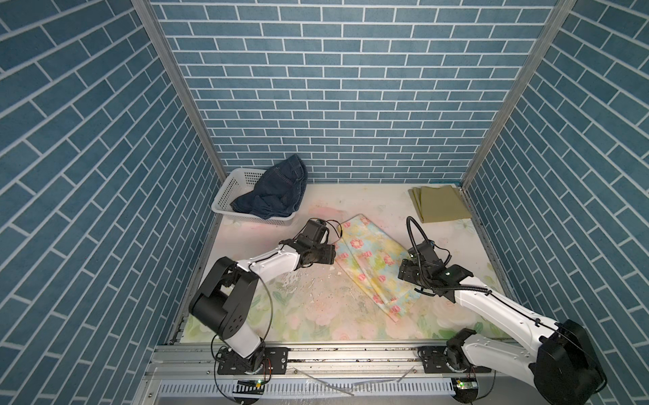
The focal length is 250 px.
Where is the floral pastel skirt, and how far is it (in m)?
(378, 260), 0.961 m
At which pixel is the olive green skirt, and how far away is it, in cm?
(446, 203), 113.2 cm
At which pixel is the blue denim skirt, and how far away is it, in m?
(281, 189), 1.165 m
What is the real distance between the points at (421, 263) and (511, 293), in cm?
55.6
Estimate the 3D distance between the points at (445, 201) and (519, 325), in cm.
73.8
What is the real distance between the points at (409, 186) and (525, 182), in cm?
47.3
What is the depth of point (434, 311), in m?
0.852
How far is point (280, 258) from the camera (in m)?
0.592
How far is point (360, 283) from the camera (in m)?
0.906
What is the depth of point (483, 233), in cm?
112.4
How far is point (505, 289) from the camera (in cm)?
93.3
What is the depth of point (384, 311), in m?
0.840
